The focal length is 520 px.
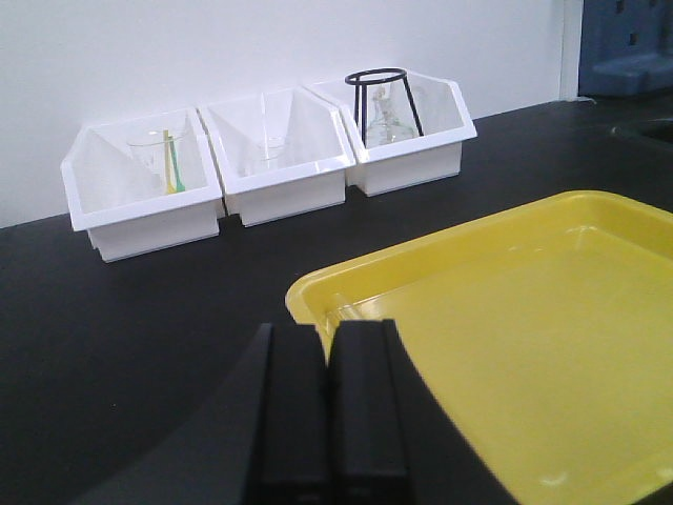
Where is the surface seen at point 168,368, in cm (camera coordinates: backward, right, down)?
(-40.4, -12.1, 10.8)

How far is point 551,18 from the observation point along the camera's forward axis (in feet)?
2.86

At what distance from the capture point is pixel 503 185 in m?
0.63

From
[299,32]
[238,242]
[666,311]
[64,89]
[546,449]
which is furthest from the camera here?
[299,32]

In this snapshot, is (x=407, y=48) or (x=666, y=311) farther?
(x=407, y=48)

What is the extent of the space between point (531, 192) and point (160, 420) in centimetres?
46.3

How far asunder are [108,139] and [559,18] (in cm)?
74.5

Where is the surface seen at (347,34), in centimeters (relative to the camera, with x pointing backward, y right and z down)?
(-78.1, 3.4, -29.4)

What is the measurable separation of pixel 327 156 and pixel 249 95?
0.650 ft

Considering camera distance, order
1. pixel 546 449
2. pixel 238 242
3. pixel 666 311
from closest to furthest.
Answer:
pixel 546 449 < pixel 666 311 < pixel 238 242

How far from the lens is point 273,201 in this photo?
612 mm

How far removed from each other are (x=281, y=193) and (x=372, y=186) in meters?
0.12

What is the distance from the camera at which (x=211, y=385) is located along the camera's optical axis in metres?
0.38

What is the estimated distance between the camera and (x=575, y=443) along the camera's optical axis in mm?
293

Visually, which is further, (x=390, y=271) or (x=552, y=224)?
(x=552, y=224)

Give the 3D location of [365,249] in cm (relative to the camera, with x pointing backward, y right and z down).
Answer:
(-53.2, 4.2, 2.1)

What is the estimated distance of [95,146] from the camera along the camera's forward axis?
0.69 meters

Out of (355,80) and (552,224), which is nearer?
(552,224)

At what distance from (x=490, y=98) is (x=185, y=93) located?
508 mm

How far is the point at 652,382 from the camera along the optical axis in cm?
32.6

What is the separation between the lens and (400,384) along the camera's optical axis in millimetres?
90

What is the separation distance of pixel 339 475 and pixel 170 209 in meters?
0.52

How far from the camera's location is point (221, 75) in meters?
0.75
